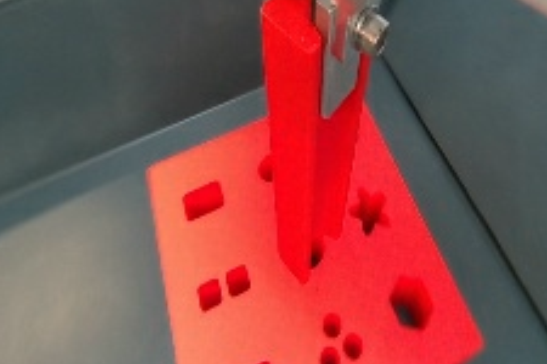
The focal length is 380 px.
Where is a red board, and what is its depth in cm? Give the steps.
Position in the image: (380, 316)
Opposite edges: (174, 338), (421, 220)
Span in the image = √((421 - 174)² + (338 - 220)²) = 274 px
True span ≈ 22.6 cm
Distance from the camera = focal length × true span / span in the image = 380 × 22.6 / 274 = 31.3 cm
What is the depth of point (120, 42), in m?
0.40
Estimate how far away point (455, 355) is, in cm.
29.2
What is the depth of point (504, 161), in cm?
38.0
